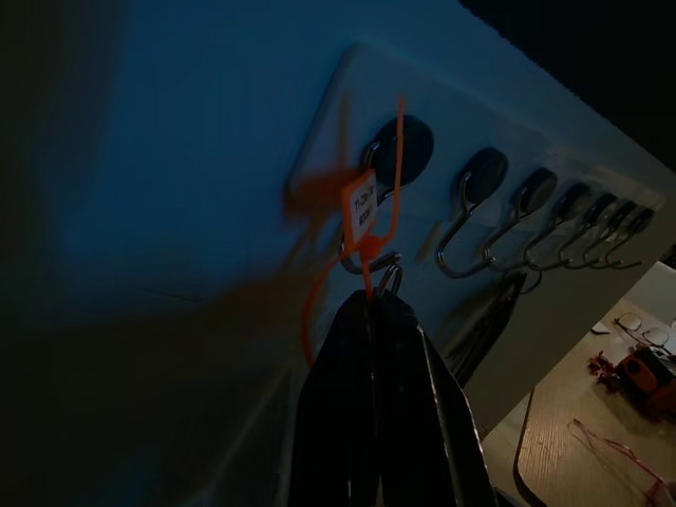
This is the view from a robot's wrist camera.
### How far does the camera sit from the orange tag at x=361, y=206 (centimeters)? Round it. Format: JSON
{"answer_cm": 10}

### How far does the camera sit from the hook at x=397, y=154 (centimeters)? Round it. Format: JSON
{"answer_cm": 10}

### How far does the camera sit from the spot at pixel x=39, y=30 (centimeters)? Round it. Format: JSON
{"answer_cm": 6}

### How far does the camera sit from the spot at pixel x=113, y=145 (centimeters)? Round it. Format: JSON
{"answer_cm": 7}

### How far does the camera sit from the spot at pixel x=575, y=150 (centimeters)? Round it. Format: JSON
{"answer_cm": 16}

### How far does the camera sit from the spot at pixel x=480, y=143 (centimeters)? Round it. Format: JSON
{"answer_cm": 12}

